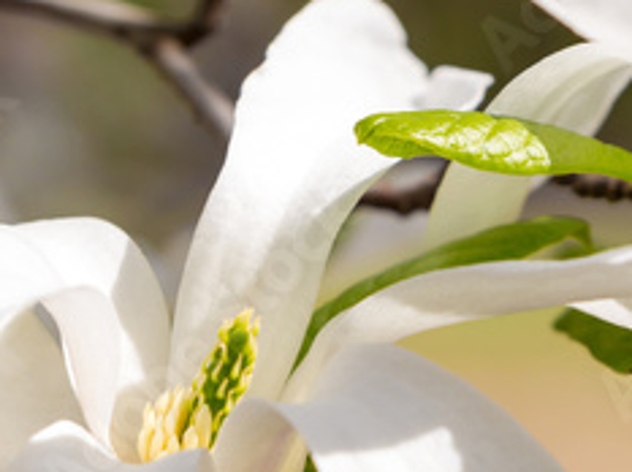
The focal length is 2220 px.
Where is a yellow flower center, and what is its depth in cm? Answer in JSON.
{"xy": [204, 394], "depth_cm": 26.8}
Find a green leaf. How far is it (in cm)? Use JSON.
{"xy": [503, 145], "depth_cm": 26.3}
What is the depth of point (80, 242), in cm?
27.8
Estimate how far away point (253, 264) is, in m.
0.28
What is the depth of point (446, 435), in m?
0.24
